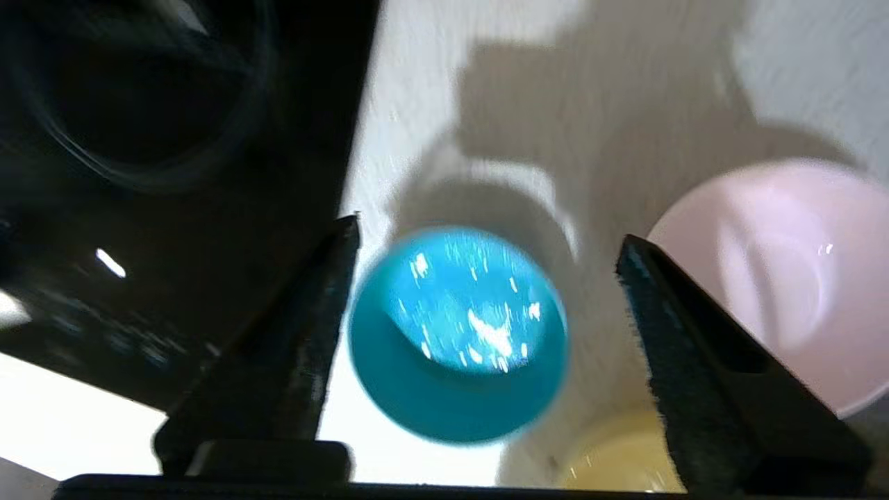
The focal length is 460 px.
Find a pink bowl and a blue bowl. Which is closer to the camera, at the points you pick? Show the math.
Pink bowl: at (778, 278), depth: about 24.0 cm
Blue bowl: at (458, 341), depth: about 27.2 cm
Comparison: 24.0 < 27.2
Closer: pink bowl
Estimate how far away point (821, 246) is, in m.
0.231
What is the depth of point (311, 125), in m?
0.272
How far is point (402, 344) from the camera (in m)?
0.268
